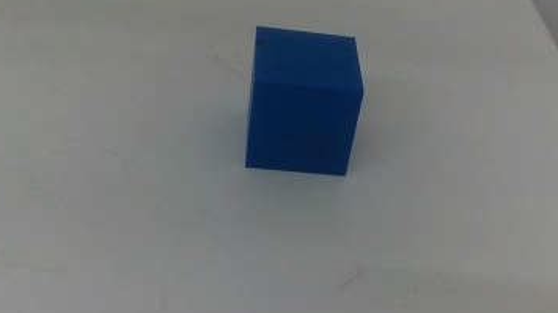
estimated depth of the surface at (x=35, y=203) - 12.0 inches
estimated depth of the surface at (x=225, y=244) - 11.9 inches
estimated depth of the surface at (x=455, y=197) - 13.9 inches
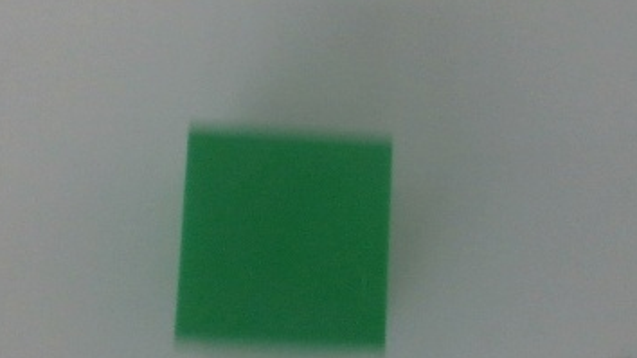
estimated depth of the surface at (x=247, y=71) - 9.9 inches
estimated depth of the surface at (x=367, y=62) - 10.0 inches
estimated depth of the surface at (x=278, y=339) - 7.4 inches
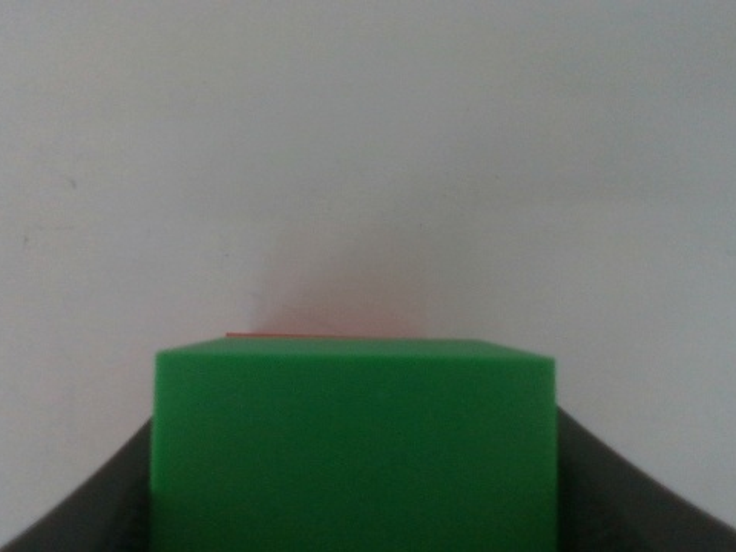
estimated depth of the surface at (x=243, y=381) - 3.6 inches
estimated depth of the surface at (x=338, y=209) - 7.5 inches
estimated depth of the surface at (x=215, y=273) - 7.3 inches
